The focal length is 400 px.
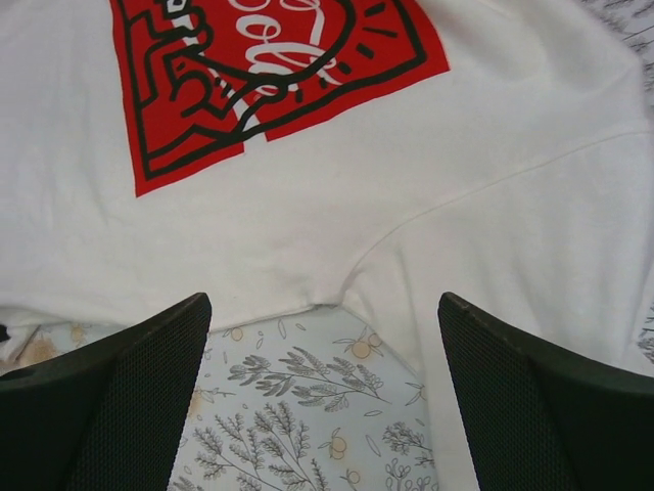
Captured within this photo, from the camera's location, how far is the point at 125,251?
1.059 ft

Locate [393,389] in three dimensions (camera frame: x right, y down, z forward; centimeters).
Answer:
(4.0, 8.4, 24.2)

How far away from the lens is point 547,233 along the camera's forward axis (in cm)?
22.6

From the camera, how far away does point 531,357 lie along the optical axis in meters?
0.086

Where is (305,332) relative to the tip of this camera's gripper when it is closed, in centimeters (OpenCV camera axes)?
(-1.3, 3.5, 11.5)

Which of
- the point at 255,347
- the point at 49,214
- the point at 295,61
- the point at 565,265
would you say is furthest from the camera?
the point at 49,214

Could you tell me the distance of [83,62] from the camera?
370mm

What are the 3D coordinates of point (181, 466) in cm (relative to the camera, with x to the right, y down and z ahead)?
(-10.3, 15.3, 28.0)

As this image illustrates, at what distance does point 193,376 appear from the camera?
13.0 cm

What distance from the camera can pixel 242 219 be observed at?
0.291 meters

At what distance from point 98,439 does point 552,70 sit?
0.280 metres

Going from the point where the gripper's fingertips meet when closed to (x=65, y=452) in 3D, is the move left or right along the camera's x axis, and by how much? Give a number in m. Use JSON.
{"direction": "left", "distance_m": 0.043}

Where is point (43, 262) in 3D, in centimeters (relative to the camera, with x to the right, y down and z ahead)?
(-25.1, 1.1, 35.1)

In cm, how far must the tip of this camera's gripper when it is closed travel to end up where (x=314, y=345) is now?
12.0

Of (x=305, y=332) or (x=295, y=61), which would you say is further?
(x=295, y=61)

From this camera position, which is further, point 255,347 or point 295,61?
point 295,61

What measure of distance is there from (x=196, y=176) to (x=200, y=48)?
109 mm

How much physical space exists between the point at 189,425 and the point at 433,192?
9.10 inches

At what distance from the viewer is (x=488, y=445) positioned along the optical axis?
4.03 inches

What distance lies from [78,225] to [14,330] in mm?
110

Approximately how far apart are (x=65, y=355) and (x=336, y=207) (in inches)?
7.84

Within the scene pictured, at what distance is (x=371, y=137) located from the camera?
0.268 m

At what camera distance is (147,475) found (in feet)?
0.321

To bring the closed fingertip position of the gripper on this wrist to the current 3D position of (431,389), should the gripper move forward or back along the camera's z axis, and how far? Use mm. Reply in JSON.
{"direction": "forward", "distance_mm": 86}

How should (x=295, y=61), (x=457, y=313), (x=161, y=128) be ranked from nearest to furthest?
(x=457, y=313)
(x=295, y=61)
(x=161, y=128)

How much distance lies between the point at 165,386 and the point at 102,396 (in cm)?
3.0

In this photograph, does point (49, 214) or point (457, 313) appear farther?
point (49, 214)
